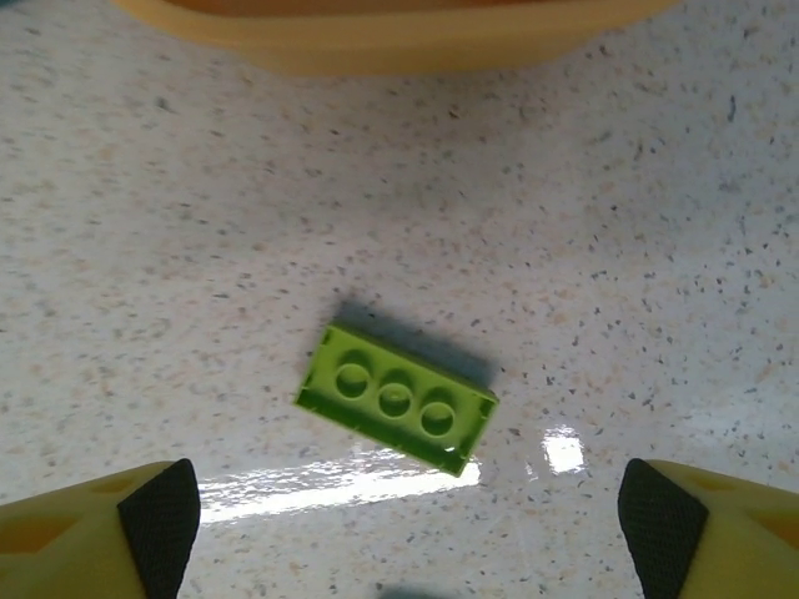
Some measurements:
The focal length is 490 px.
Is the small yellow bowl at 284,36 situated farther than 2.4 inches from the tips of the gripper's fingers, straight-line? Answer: Yes.
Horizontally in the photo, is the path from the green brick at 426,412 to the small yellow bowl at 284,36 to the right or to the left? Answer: left
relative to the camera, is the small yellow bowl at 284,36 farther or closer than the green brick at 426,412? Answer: closer
